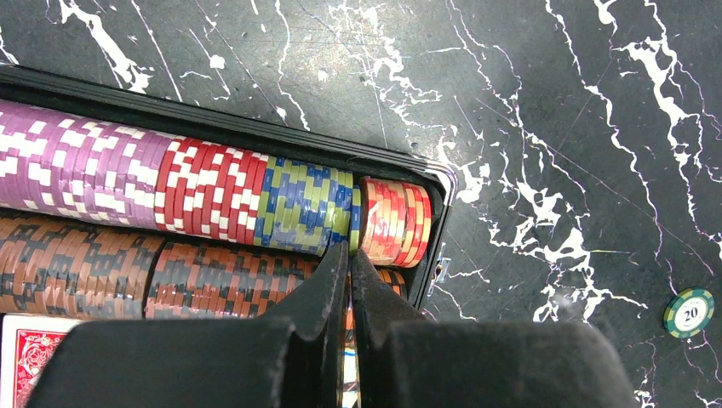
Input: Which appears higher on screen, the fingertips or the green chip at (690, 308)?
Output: the fingertips
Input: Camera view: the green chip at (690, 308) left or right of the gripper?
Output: right
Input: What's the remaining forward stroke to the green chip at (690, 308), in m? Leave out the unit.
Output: 0.030
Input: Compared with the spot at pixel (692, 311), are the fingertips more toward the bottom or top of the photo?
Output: top
